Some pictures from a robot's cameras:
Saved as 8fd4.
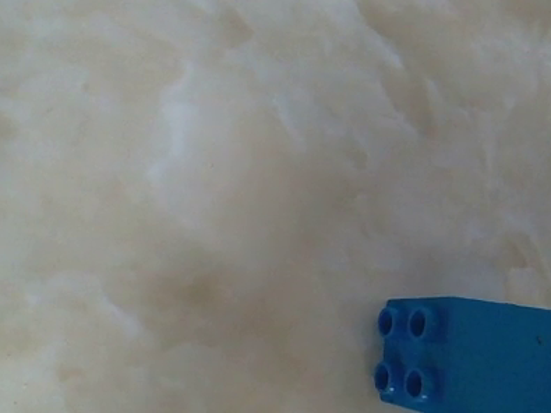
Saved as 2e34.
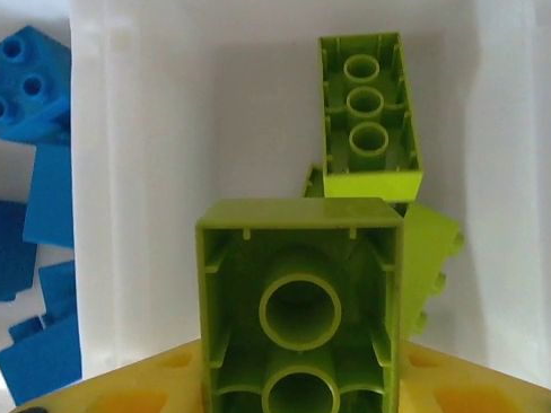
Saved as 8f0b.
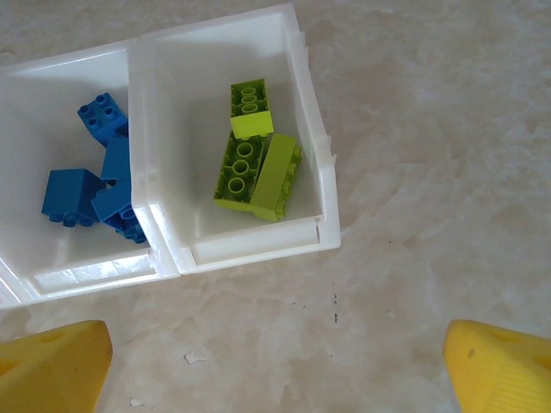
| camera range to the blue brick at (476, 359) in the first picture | 14.5cm |
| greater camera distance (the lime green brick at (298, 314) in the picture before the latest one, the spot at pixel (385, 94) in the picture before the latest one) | the spot at pixel (385, 94) in the picture before the latest one |
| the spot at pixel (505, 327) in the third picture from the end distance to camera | 15.0cm |
